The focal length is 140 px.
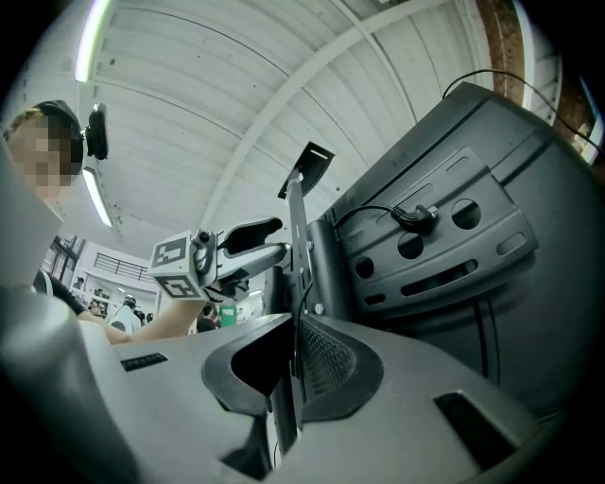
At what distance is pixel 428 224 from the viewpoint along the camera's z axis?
11.2cm

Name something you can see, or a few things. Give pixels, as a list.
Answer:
- thin black cable (296,332)

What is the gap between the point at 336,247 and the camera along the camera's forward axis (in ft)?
0.667

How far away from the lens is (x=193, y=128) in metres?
0.950

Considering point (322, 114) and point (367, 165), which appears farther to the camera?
point (367, 165)

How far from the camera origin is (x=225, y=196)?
1749mm

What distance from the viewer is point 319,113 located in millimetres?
1056

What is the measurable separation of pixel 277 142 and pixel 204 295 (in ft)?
5.060

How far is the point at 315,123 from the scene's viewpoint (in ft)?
3.724

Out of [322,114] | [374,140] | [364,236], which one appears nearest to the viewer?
[364,236]

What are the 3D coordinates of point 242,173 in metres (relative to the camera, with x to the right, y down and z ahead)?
(-0.679, -0.797, 1.516)

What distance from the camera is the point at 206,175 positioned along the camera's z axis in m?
1.422

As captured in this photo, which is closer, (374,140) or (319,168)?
(319,168)

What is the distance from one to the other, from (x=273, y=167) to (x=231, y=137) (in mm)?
563

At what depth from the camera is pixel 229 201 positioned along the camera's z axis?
1.844 metres

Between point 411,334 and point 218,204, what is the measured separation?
2252 mm

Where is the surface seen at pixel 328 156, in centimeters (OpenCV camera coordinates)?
(9.5, -29.0, 44.0)

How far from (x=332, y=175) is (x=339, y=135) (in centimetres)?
51.5
